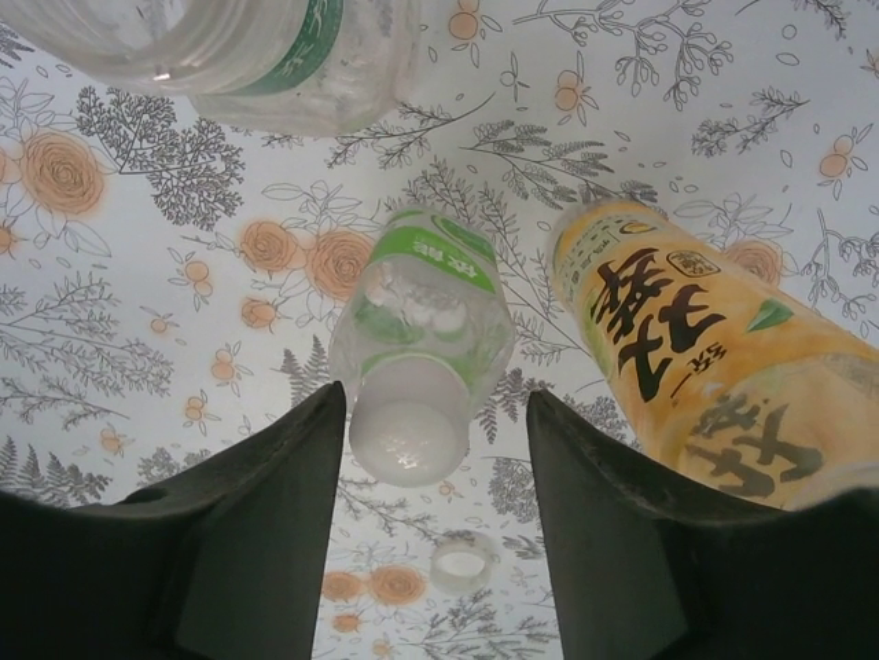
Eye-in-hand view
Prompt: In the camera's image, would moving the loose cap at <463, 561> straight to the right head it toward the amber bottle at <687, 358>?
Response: yes

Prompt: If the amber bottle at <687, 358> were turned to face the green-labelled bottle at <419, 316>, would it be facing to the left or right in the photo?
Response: left

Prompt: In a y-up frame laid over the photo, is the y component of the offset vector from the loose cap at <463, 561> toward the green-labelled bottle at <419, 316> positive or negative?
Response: positive

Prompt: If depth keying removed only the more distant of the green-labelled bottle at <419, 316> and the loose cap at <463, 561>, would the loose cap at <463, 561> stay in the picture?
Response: no

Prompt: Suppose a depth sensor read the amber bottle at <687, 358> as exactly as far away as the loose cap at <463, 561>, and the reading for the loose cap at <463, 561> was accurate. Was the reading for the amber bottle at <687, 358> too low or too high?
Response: too high

